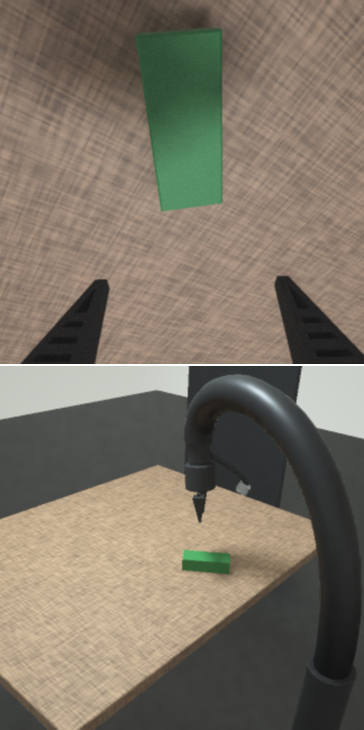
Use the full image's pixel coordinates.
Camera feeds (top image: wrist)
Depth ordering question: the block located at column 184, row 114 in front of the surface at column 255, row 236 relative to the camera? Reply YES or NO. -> YES
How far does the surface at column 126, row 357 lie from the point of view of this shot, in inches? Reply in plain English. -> Its depth is about 14.2 inches.
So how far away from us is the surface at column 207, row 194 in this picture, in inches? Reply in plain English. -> Estimated at 8.1 inches.
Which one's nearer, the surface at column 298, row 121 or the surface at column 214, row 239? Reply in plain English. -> Going with the surface at column 298, row 121.
